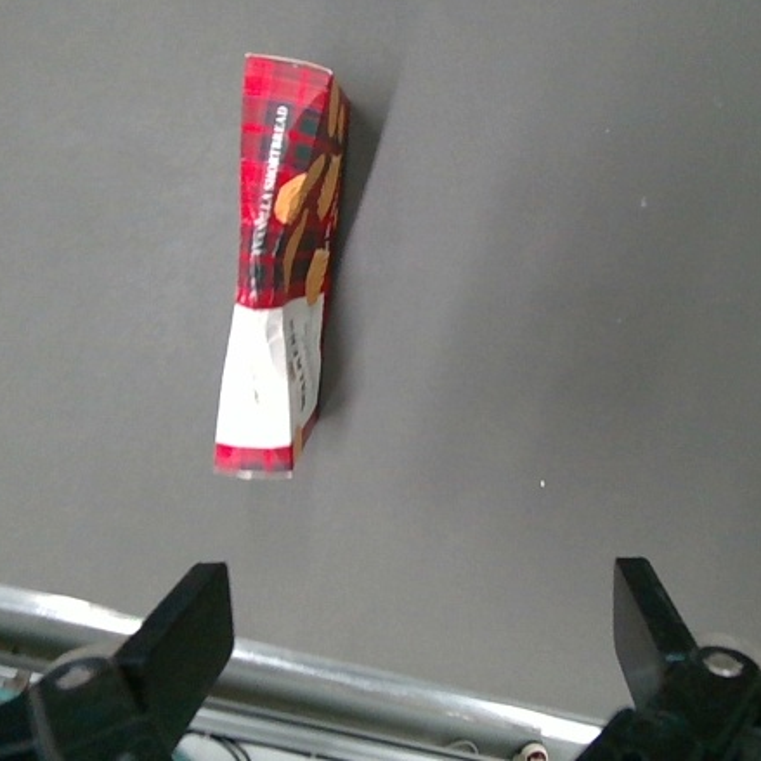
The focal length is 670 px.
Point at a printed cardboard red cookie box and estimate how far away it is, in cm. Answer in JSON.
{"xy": [285, 260], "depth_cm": 34.7}
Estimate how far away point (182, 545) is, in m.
0.469
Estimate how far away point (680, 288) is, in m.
0.476
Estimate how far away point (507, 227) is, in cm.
45.2
